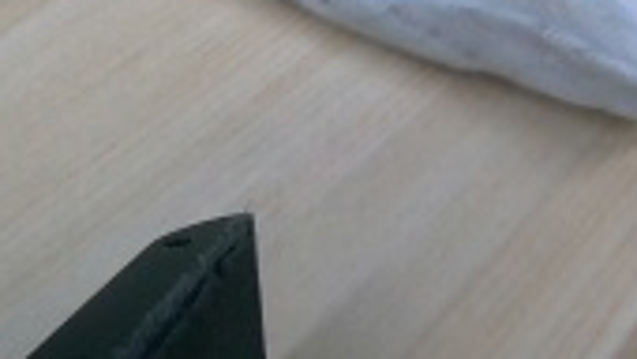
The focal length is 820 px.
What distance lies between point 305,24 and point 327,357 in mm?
58

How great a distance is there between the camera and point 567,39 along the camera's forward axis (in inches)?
5.18

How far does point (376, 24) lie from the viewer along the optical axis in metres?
0.140

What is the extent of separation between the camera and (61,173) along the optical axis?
5.24 inches

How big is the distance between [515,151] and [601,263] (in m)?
0.023

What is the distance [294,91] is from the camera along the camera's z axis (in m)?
0.138

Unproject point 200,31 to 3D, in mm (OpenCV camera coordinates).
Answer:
(-19, -25, 144)

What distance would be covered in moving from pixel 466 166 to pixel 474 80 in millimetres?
17

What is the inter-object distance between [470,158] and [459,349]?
3.2 centimetres

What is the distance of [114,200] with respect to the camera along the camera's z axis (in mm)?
131

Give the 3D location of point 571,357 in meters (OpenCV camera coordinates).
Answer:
(0.037, 0.026, 0.115)

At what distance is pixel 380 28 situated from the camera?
140mm

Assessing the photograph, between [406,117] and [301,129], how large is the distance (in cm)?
1.7

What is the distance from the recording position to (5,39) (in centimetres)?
14.4

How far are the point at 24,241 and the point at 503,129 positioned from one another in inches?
2.93

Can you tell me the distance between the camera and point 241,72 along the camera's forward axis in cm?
14.0

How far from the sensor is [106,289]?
7.7 cm

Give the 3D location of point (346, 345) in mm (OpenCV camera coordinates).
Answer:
(4, 24, 118)
